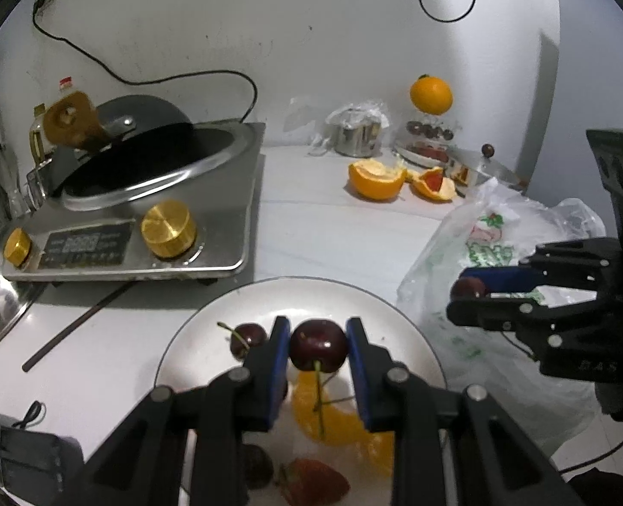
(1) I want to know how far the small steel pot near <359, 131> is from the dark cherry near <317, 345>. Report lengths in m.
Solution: 0.501 m
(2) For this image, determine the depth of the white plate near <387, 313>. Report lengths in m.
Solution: 0.185 m
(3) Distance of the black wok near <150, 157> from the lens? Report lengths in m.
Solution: 0.264 m
